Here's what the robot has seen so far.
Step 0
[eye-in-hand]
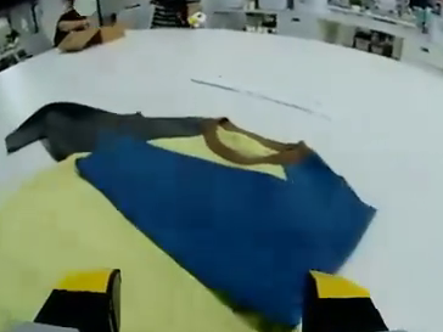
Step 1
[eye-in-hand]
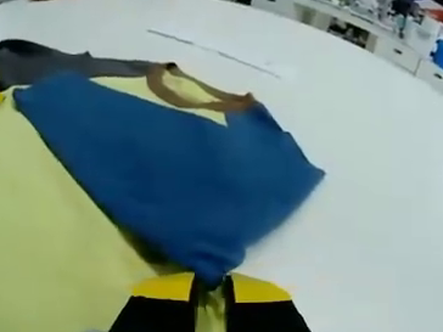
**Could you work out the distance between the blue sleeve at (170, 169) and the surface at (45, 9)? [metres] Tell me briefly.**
0.896 m or so.

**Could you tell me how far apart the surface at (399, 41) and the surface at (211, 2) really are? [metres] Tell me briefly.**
1.697 m

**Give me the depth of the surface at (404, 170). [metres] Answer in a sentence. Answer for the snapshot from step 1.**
The surface at (404, 170) sits about 0.239 m away.

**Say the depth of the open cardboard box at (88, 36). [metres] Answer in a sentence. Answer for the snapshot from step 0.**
Its depth is about 1.019 m.

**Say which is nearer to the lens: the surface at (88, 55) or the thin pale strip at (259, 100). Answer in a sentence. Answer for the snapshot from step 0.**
The thin pale strip at (259, 100) is in front.

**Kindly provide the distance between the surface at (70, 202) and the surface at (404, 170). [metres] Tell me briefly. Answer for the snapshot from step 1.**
Approximately 0.319 m.

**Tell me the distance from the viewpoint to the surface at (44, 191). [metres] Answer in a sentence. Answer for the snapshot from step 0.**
I'd estimate 0.250 m.

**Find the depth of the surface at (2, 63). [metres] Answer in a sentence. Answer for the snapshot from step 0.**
Its depth is about 3.262 m.

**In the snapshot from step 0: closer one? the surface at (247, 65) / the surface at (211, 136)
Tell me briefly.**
The surface at (211, 136), by the look of it.

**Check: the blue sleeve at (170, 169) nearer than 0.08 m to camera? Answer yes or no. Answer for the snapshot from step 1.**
no

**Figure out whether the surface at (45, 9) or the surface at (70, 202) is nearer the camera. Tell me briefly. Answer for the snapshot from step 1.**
Closer: the surface at (70, 202)

